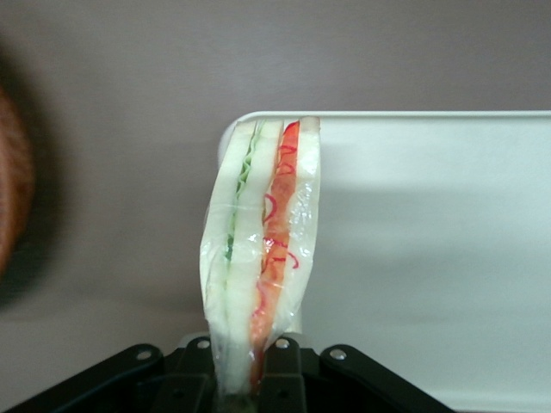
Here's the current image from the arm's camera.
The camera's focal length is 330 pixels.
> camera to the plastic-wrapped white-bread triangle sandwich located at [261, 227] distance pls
around 13.1 centimeters
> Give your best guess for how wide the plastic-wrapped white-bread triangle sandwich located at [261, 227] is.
around 4.3 centimeters
